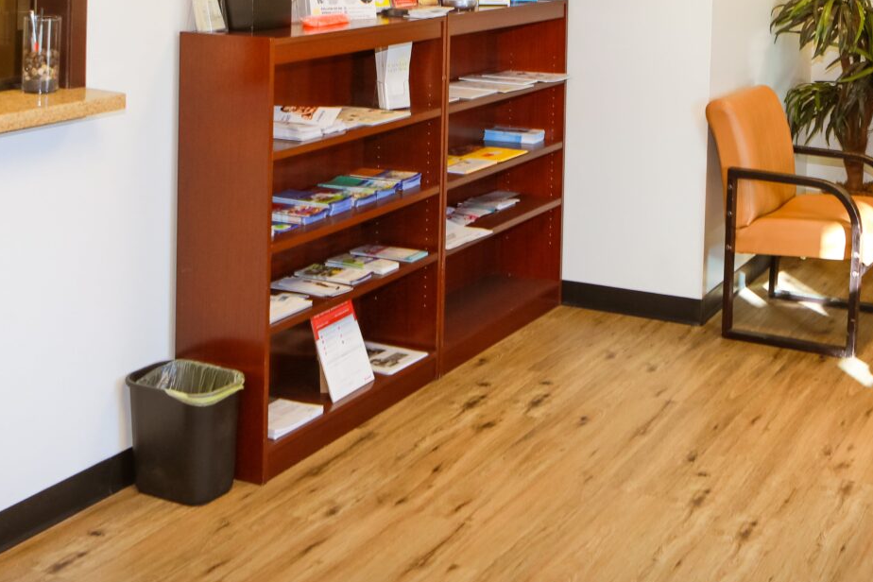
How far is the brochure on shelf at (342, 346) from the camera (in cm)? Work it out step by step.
Edges: (328, 309), (353, 393)
Real span ≈ 28.8 cm
Span in the image = √((353 − 328)² + (393 − 309)²) = 88 px
Focal length ≈ 1450 px
Depth = focal length × real span / span in the image = 1450 × 28.8 / 88 = 474.5 cm
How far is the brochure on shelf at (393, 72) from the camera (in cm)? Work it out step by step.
Edges: (393, 44), (393, 110)
Real span ≈ 22.7 cm
Span in the image = 110 − 44 = 66 px
Depth = focal length × real span / span in the image = 1450 × 22.7 / 66 = 498.7 cm
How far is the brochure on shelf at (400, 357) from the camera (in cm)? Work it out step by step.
Edges: (365, 343), (428, 355)
Real span ≈ 22.9 cm
Span in the image = √((428 − 365)² + (355 − 343)²) = 64 px
Depth = focal length × real span / span in the image = 1450 × 22.9 / 64 = 518.8 cm
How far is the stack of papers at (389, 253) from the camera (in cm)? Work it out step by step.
Edges: (354, 248), (424, 257)
Real span ≈ 25.3 cm
Span in the image = √((424 − 354)² + (257 − 248)²) = 71 px
Depth = focal length × real span / span in the image = 1450 × 25.3 / 71 = 516.7 cm
